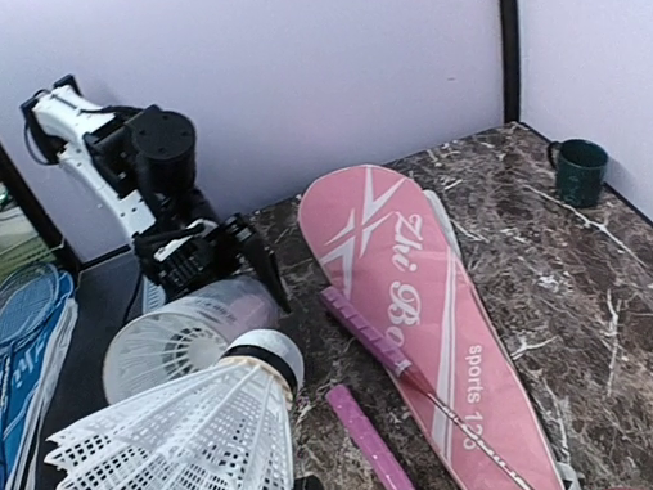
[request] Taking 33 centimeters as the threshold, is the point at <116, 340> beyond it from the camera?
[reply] no
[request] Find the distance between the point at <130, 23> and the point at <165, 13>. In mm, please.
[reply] 58 millimeters
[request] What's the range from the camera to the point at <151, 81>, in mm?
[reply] 668 millimeters
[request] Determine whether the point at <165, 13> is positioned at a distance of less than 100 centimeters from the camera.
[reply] yes
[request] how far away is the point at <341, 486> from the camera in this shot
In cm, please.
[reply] 43 centimeters
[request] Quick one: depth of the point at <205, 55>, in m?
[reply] 0.68 meters
